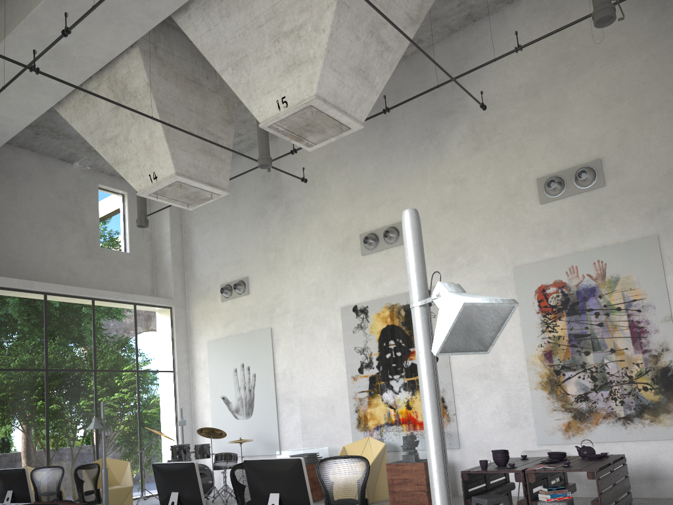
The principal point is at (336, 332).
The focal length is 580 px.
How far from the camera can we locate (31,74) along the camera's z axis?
9879mm

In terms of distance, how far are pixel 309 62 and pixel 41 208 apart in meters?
9.10

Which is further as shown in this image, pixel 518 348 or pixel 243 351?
pixel 243 351

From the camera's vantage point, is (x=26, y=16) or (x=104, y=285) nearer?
(x=26, y=16)

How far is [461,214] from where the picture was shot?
1064 cm

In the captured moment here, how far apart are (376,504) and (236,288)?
22.4 feet

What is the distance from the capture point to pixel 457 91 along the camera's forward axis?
10843 millimetres

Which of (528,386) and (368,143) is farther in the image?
(368,143)

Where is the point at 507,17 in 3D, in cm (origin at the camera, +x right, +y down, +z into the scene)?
(306, -564, 1033)

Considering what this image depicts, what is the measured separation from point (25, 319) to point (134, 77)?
79.9 ft

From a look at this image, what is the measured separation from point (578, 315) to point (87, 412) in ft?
87.8

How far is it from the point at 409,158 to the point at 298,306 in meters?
3.96

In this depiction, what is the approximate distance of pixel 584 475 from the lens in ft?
29.8

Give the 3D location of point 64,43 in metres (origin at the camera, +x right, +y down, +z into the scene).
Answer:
(-4.33, -4.60, 9.18)

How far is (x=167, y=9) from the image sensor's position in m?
8.64

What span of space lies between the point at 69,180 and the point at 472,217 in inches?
405

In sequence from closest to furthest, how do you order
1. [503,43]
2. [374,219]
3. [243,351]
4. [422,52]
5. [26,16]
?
[422,52] → [26,16] → [503,43] → [374,219] → [243,351]

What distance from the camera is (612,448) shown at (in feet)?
29.1

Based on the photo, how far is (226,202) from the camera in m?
15.3

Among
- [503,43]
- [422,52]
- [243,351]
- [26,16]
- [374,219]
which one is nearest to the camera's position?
[422,52]

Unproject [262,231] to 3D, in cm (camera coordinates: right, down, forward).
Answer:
(-184, -252, 1439)

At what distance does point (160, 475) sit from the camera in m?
5.92

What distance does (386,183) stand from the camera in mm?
11683
